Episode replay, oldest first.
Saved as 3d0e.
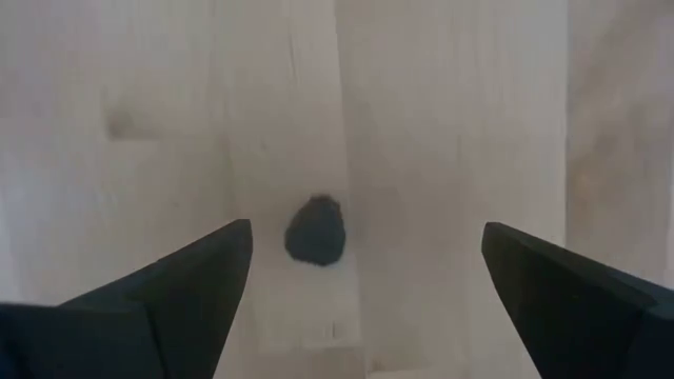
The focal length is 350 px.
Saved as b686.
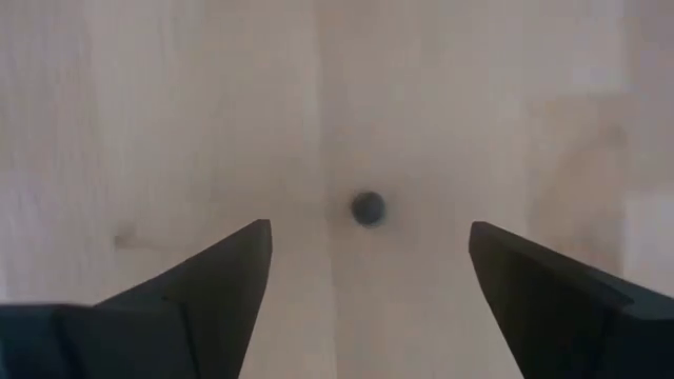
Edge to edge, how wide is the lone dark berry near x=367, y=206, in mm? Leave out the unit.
16
